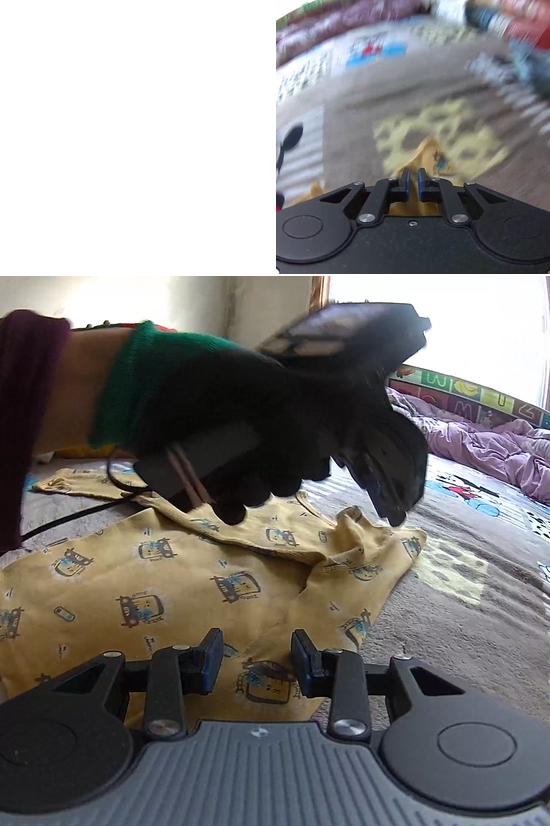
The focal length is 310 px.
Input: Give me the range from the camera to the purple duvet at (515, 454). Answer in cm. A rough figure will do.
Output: 104
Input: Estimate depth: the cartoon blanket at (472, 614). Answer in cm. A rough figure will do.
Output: 22
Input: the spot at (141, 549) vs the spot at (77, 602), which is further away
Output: spot at (141, 549)
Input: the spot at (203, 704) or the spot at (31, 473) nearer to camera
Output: spot at (203, 704)
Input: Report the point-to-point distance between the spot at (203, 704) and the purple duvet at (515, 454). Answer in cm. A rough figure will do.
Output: 151
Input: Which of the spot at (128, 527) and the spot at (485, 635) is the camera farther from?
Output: spot at (128, 527)
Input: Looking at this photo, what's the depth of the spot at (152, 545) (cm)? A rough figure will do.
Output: 25
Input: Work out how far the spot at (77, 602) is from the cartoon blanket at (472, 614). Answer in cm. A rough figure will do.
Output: 30
